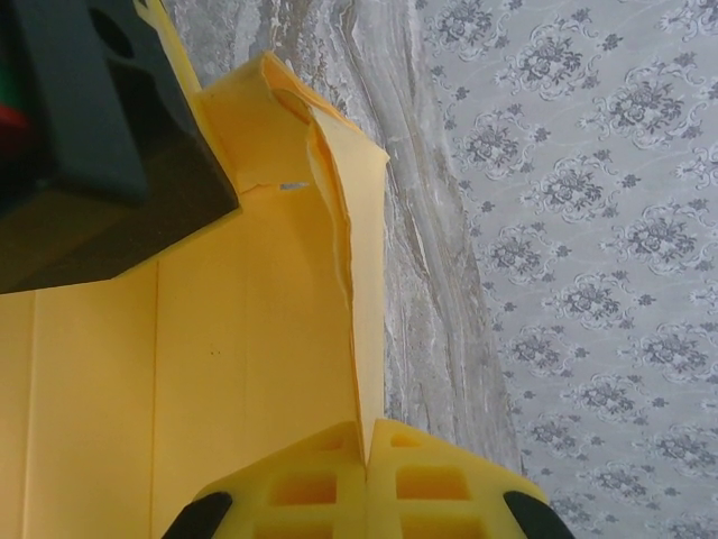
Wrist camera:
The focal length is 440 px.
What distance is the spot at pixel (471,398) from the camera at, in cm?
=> I'd say 41.5 centimeters.
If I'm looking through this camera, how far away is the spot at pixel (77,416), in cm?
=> Looks like 14.0 centimeters.
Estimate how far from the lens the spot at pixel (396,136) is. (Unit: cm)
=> About 34.3 centimeters from the camera.
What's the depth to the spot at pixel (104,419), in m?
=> 0.147 meters, roughly.
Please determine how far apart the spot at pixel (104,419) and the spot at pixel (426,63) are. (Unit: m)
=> My estimate is 0.382 meters.
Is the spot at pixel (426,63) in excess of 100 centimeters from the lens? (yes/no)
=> No.
